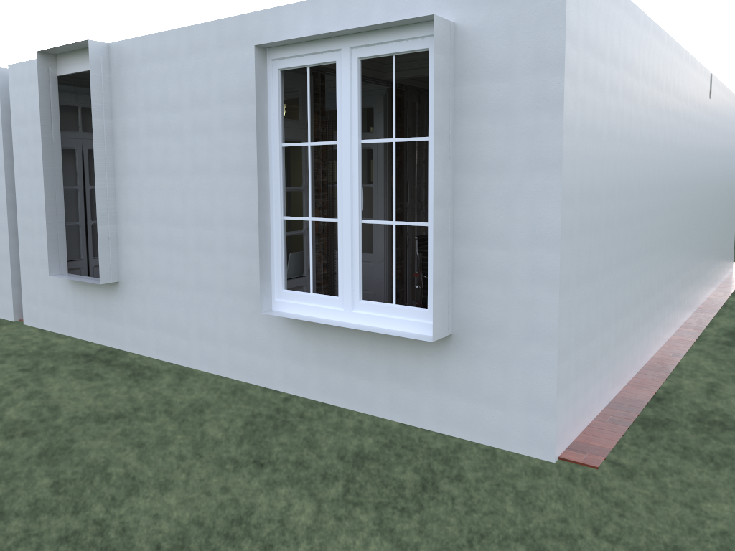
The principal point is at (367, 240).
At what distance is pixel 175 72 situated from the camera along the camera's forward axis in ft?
18.3

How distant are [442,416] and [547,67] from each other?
2326 mm

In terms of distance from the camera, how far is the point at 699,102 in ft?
24.4

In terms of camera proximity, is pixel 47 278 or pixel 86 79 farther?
pixel 86 79

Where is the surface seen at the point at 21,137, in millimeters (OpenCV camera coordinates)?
(-3917, -1163, 7203)

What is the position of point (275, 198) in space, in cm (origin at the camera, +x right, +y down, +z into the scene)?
(-70, -32, 483)

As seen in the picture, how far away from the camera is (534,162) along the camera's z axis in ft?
12.3

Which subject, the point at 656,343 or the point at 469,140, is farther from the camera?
the point at 656,343

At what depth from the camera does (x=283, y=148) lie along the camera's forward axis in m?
4.91

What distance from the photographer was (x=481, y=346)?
13.3ft

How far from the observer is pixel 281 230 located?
4.83m

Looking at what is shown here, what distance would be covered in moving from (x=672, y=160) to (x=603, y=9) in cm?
269

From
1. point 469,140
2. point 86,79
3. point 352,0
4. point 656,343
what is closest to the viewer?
point 469,140

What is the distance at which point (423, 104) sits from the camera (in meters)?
10.6

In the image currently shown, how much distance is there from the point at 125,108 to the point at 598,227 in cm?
439

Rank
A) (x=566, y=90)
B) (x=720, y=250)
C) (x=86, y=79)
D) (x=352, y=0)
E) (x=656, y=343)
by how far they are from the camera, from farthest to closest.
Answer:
1. (x=720, y=250)
2. (x=86, y=79)
3. (x=656, y=343)
4. (x=352, y=0)
5. (x=566, y=90)

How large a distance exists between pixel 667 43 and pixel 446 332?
371 cm

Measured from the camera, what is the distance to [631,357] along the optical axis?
532cm

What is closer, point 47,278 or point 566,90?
point 566,90

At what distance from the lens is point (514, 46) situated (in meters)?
3.76

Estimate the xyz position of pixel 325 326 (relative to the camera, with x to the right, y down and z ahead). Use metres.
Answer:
(-0.32, 0.66, 4.81)

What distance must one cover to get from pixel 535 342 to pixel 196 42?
3.69 metres

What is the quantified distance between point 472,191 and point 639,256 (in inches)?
84.9
